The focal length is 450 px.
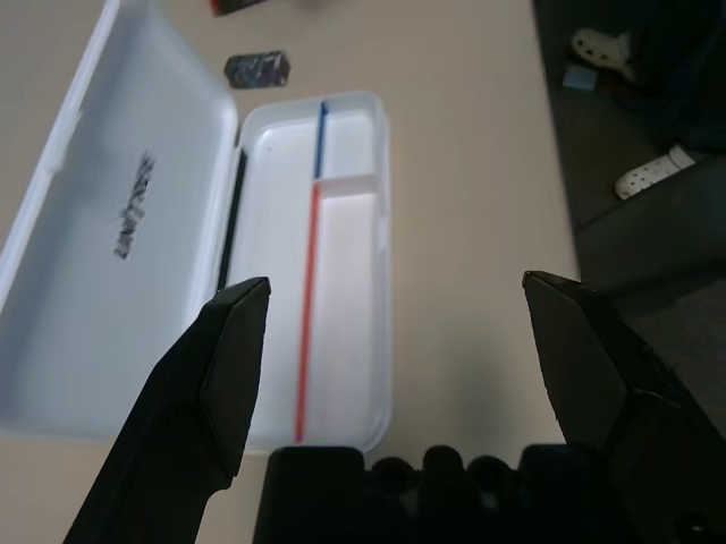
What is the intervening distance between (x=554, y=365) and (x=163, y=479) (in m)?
0.08

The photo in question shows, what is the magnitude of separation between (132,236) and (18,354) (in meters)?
0.07

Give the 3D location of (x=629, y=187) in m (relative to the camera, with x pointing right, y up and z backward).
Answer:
(0.567, 0.188, -0.956)

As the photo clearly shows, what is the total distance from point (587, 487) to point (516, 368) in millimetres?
134

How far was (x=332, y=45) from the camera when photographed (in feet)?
1.00

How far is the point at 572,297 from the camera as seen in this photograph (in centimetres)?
9.8

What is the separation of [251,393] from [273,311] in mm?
118

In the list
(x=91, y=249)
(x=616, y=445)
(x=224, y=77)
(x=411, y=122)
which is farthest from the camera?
(x=224, y=77)

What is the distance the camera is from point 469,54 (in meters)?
0.28

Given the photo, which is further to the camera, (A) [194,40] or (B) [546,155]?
(A) [194,40]

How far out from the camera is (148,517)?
0.223 feet

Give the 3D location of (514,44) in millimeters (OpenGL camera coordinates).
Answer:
(92, 141, -272)

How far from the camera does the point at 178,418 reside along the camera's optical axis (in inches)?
3.02

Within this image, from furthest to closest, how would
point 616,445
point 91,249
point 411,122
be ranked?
point 411,122 → point 91,249 → point 616,445

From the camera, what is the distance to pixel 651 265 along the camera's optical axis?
1.139 feet

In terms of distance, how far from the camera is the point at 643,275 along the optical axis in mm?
354

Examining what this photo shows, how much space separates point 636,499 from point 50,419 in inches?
6.70

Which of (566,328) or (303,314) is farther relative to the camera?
(303,314)

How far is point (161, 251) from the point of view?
0.686ft

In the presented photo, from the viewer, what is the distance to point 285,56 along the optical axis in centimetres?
29.3

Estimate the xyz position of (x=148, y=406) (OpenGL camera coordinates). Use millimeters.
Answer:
(-37, -22, -76)

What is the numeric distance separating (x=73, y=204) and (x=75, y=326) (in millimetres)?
46

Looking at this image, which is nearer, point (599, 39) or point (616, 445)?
point (616, 445)
